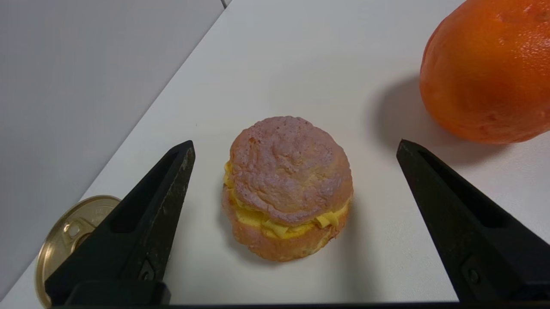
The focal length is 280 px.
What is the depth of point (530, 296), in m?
0.063
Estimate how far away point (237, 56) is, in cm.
25.0
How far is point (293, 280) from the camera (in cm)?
16.6
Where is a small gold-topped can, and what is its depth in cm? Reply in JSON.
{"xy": [64, 231], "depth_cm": 16.8}
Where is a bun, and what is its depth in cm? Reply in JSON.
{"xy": [287, 188], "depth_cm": 12.7}
